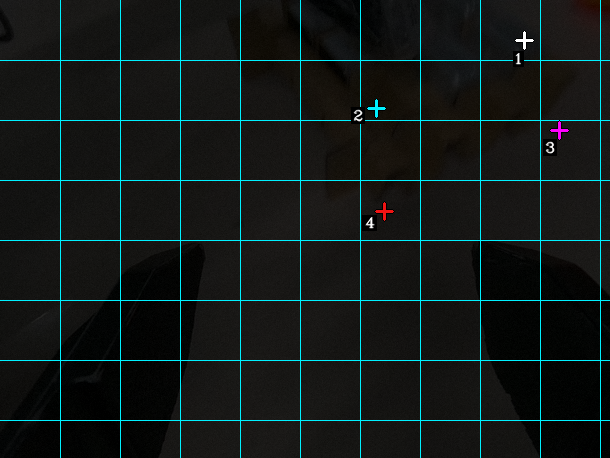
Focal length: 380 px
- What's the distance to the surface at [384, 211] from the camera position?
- Around 243 mm.
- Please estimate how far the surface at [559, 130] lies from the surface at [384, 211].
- Around 141 mm.
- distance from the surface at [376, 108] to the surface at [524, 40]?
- Roughly 101 mm.
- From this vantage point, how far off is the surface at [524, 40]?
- Approximately 241 mm.
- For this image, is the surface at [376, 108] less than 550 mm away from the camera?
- Yes
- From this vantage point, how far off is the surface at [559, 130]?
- The depth is 262 mm.
